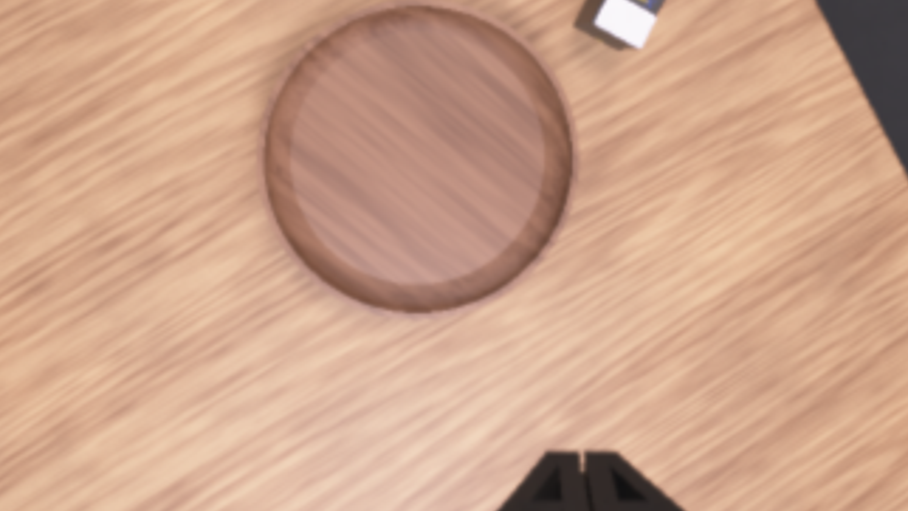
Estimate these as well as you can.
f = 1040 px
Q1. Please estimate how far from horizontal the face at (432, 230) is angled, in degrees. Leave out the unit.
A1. 0

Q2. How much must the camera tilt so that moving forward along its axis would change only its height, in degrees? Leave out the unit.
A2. 11

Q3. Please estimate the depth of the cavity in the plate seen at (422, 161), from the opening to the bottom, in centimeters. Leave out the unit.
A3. 1.3

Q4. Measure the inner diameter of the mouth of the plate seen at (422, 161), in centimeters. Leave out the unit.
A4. 12.8

